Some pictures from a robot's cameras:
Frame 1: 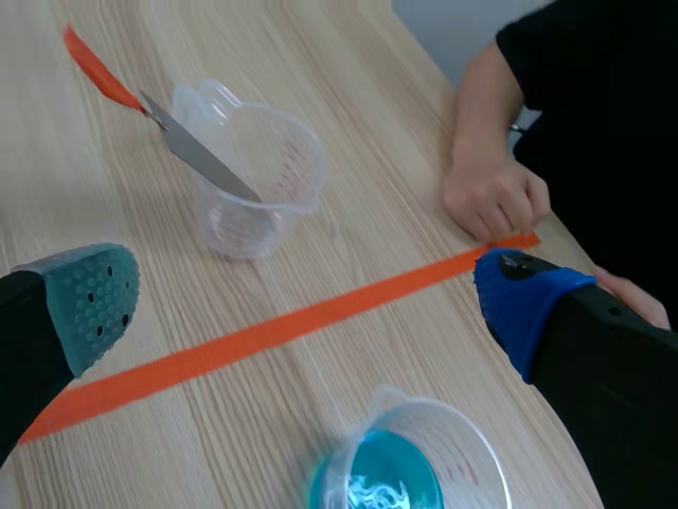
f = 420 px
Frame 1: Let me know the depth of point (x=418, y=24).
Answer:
The depth is 792 millimeters.
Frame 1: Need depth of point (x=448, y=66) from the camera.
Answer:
Estimated at 842 millimeters.
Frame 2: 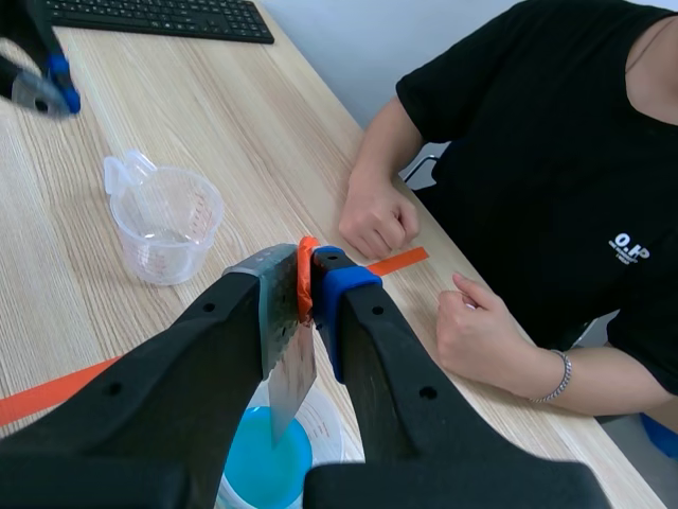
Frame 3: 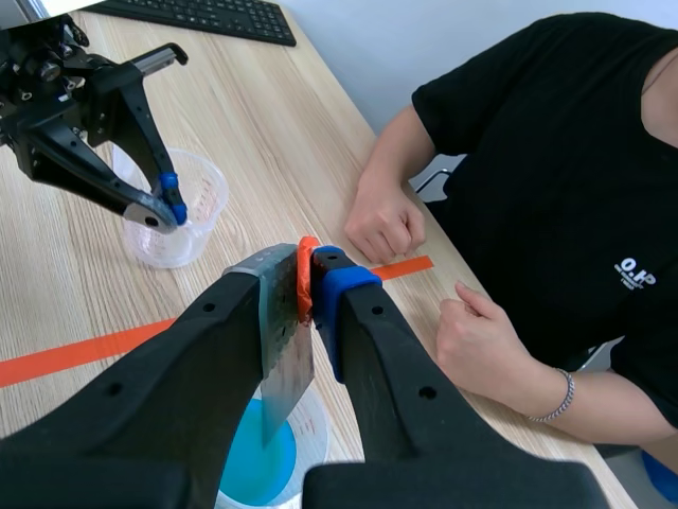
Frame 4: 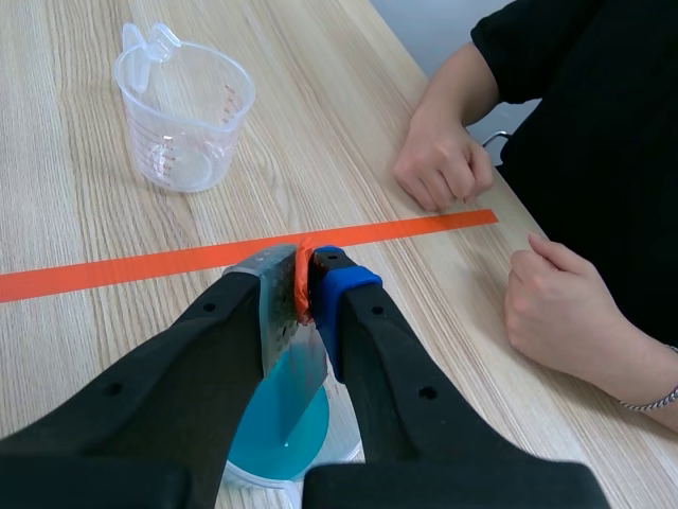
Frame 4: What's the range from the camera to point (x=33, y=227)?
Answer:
It's 281 millimeters away.
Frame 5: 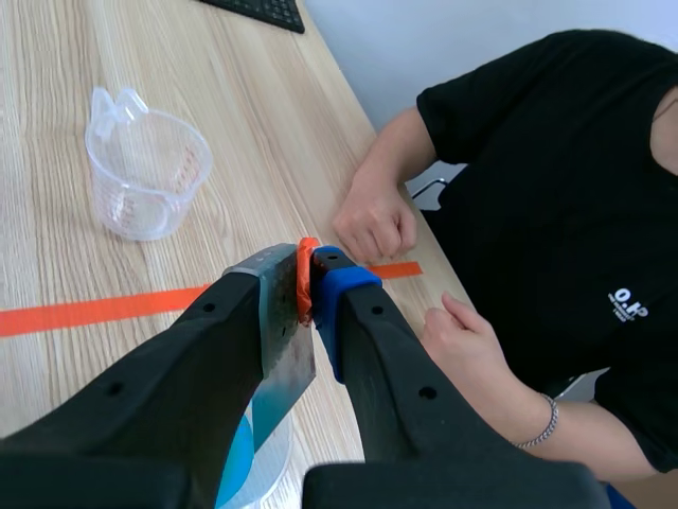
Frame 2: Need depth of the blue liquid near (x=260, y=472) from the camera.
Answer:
That's 331 millimeters.
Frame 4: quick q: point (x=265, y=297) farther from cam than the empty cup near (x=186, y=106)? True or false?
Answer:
False
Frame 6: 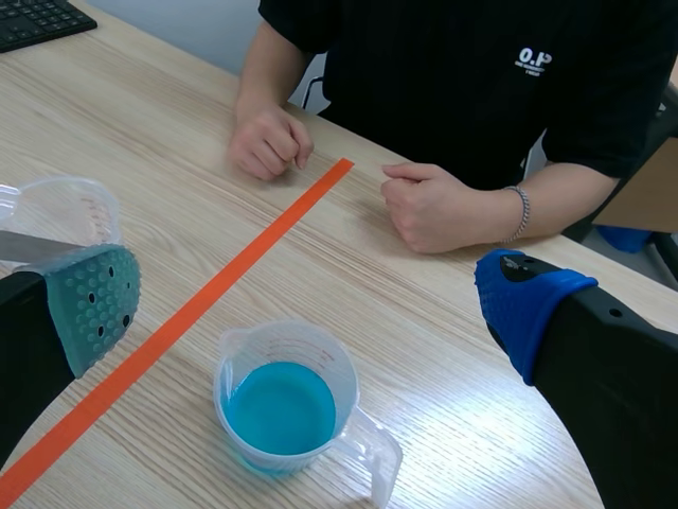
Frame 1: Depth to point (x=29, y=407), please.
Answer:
Roughly 80 millimeters.
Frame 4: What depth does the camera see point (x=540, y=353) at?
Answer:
About 361 millimeters.
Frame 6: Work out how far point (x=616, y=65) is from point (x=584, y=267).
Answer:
It comes to 238 millimeters.
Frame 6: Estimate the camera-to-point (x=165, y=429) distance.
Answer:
Maybe 314 millimeters.
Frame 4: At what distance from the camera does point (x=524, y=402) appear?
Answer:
It's roughly 349 millimeters from the lens.
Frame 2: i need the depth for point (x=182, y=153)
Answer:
Depth: 525 millimeters.
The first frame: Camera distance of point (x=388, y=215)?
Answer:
It's 412 millimeters away.
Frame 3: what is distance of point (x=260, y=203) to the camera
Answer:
Somewhere near 511 millimeters.
